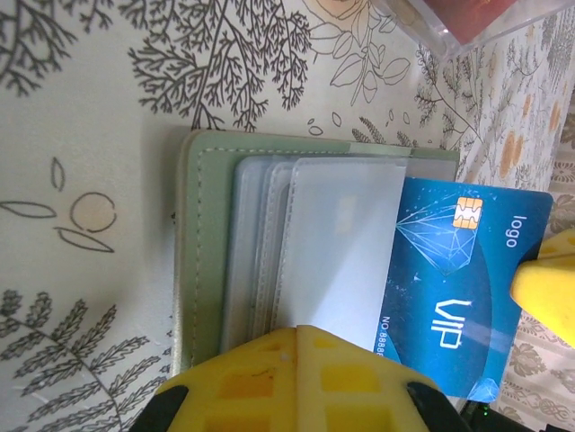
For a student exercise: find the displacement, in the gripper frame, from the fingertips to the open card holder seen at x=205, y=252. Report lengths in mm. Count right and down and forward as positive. -20, -32, -4
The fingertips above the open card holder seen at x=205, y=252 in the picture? no
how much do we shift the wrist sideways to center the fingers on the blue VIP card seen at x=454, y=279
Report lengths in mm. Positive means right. 57
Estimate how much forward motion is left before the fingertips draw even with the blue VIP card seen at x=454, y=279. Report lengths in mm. 34
